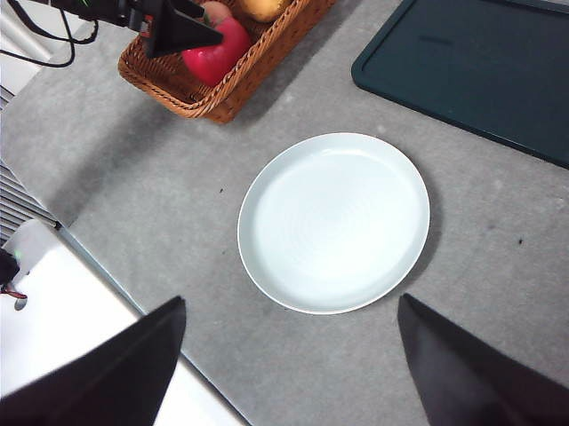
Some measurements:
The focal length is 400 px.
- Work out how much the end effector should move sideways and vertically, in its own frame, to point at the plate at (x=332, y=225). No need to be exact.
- Shift 4 cm right and 8 cm down.
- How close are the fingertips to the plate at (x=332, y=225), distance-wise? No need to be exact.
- The gap is 27 cm.
